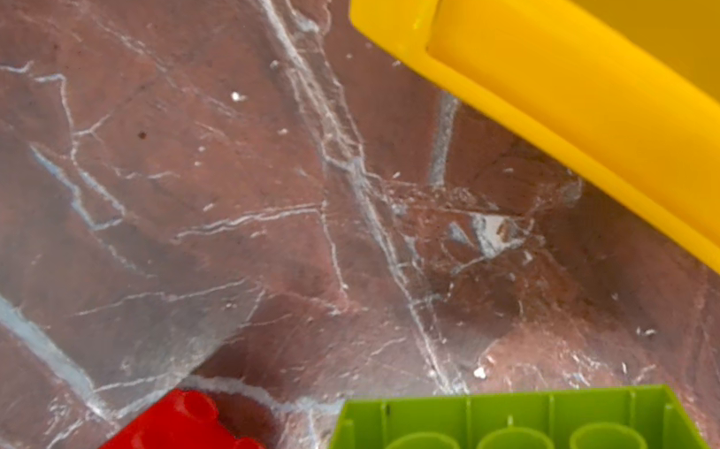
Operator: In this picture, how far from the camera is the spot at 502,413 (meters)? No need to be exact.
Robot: 0.10 m, roughly.
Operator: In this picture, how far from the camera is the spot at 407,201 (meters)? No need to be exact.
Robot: 0.14 m, roughly.
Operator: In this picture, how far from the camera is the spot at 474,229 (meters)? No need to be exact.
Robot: 0.14 m, roughly.
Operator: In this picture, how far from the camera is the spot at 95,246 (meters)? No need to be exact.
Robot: 0.16 m, roughly.
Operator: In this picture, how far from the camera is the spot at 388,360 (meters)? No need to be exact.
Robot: 0.15 m, roughly.
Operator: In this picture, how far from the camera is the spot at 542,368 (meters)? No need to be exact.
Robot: 0.14 m, roughly.
